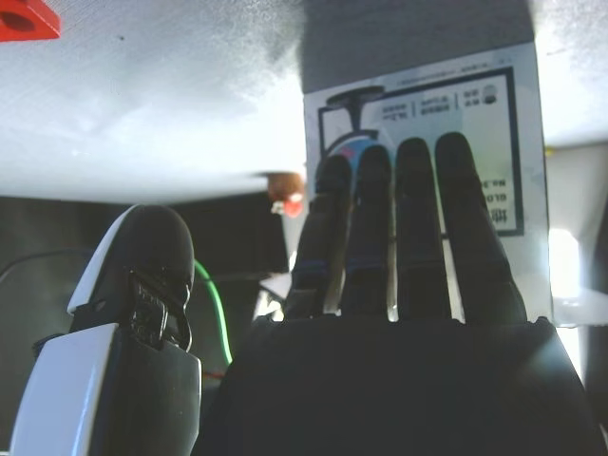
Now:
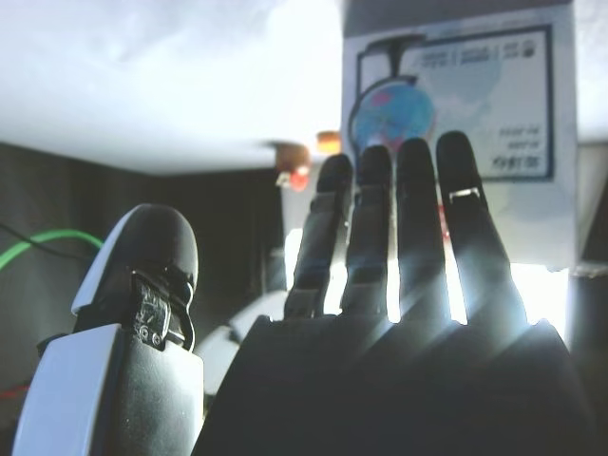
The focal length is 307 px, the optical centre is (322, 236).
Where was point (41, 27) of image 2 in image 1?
[29, 123]
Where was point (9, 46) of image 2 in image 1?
[3, 138]
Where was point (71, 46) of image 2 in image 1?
[61, 132]
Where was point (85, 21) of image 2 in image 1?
[68, 115]
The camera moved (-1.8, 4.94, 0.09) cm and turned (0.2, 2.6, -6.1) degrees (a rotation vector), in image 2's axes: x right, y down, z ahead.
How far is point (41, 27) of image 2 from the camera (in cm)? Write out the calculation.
Match in image 1: (29, 123)
Lens distortion: too large to triangulate
Estimated depth ≈ 23.9 cm
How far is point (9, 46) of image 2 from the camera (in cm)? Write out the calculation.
Match in image 1: (3, 138)
Lens distortion: too large to triangulate
Estimated depth ≈ 26.8 cm
